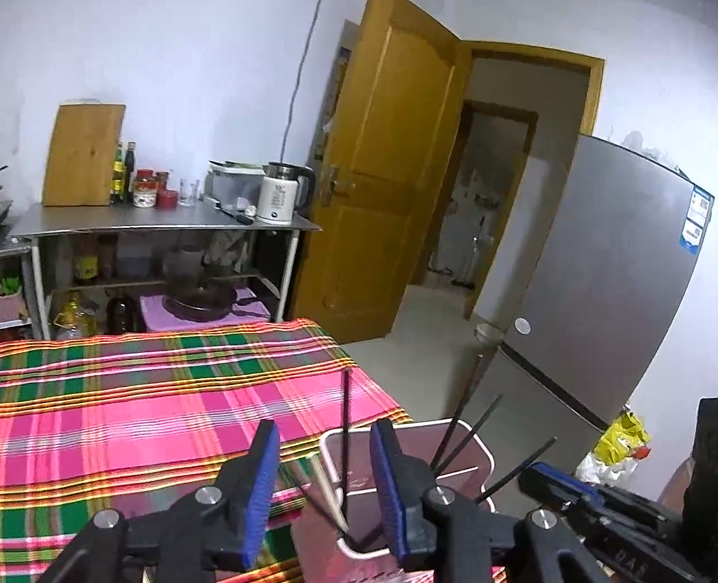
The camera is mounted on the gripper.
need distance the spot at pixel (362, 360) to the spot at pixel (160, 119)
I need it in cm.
161.4
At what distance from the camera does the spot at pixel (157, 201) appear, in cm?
123.1
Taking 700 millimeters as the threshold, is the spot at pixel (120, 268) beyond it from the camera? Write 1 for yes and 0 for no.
1
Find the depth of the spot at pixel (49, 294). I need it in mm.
964
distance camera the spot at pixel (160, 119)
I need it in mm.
1185
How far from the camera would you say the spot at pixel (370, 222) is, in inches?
68.4
